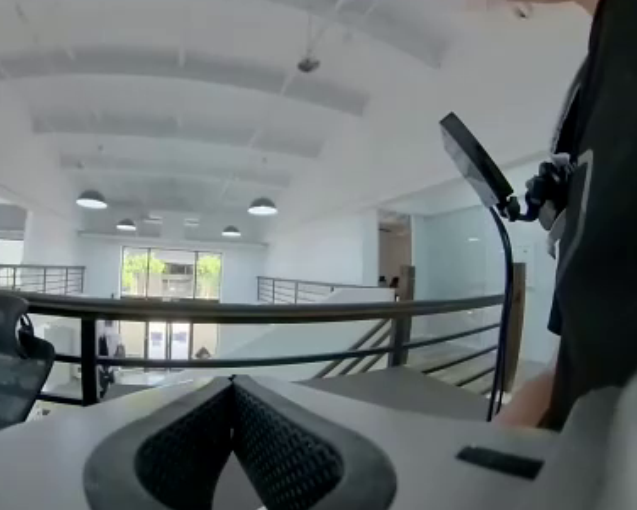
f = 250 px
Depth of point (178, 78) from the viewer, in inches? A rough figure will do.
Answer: 108 in.
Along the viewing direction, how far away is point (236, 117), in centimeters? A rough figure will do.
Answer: 417 cm.
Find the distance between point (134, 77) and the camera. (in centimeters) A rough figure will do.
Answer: 257 cm.
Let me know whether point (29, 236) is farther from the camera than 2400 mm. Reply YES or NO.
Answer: YES.
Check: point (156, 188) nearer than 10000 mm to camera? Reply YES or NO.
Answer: YES.
